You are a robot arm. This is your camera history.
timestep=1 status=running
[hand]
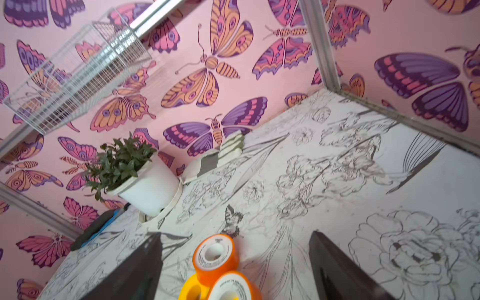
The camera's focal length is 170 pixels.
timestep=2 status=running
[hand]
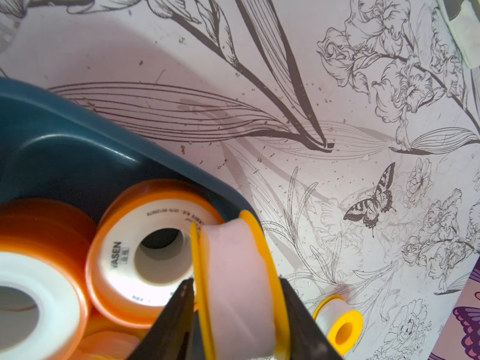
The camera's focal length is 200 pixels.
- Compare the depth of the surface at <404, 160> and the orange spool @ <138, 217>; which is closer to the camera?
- the orange spool @ <138, 217>
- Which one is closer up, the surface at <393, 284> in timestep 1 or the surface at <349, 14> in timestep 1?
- the surface at <393, 284> in timestep 1
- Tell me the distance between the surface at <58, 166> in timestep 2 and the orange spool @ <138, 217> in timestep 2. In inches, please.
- 2.7 inches
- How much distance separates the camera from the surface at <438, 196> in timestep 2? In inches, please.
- 12.0 inches
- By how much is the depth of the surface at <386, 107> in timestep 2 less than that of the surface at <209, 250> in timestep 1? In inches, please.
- 2.6 inches
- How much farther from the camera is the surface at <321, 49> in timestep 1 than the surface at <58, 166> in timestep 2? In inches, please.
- 14.9 inches
